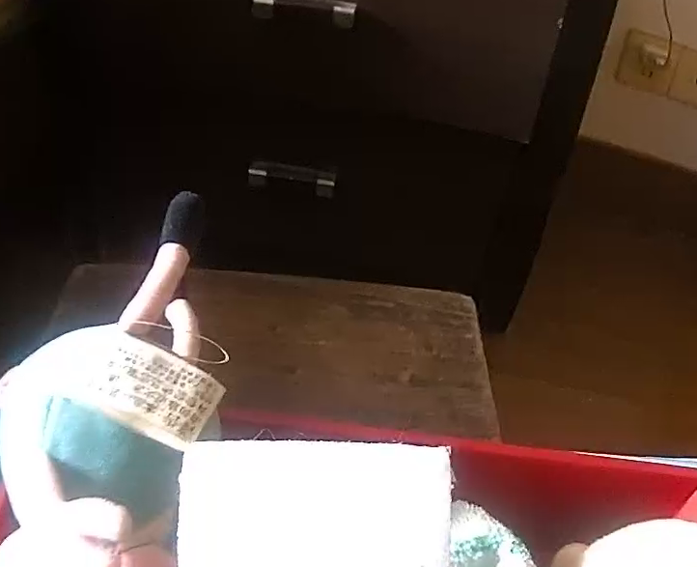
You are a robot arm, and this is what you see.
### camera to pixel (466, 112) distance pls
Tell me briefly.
The camera sees pixel (466, 112) at a depth of 0.653 meters.

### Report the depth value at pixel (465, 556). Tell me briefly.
The image puts pixel (465, 556) at a depth of 0.224 meters.

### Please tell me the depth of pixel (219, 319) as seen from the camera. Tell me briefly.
The range from the camera to pixel (219, 319) is 0.427 meters.

